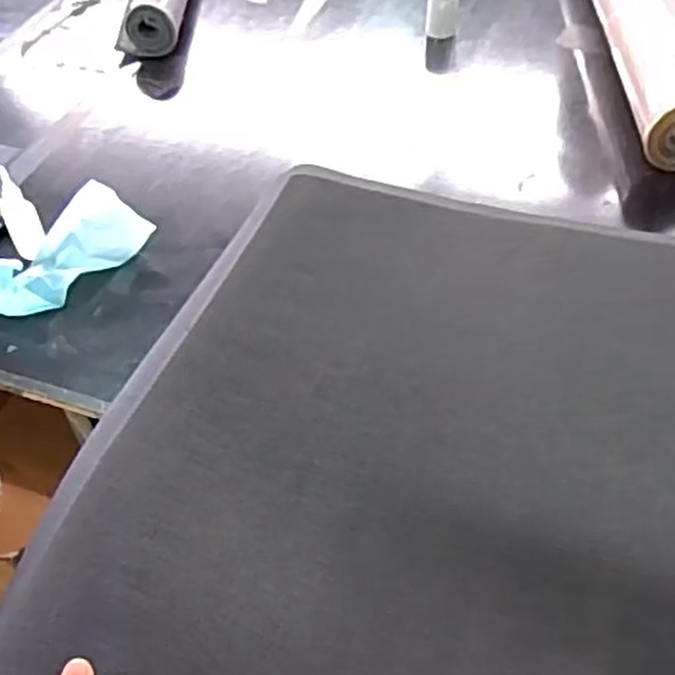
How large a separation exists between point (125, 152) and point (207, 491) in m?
0.676

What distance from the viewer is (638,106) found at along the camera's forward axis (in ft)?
3.576

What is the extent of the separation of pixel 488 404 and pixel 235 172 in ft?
1.816

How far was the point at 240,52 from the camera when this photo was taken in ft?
4.608

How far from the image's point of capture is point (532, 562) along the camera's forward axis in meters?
0.637

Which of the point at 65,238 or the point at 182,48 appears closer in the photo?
the point at 65,238

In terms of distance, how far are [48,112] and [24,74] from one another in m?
0.137

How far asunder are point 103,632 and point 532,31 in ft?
4.249

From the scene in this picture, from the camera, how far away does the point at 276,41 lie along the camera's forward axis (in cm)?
141.9

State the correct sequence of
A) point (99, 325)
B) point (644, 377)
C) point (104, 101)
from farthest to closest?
point (104, 101), point (99, 325), point (644, 377)

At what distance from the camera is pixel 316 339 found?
80.5 cm

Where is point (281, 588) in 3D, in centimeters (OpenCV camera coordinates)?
(-4.4, 20.0, 56.6)

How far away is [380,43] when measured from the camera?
4.643 ft

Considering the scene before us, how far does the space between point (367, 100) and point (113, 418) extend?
2.830ft

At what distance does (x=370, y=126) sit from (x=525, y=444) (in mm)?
713

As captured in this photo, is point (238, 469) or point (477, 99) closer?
point (238, 469)

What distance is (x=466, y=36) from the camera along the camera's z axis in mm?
1370

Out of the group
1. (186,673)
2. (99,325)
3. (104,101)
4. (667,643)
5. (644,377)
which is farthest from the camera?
(104,101)

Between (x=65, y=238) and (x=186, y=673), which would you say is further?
(x=65, y=238)

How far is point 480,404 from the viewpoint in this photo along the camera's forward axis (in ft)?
2.518

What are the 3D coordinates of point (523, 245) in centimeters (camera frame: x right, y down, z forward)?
(20.6, -9.7, 88.3)

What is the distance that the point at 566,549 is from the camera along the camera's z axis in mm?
645

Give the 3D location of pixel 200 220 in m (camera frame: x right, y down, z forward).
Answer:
(-0.183, -0.149, 1.005)
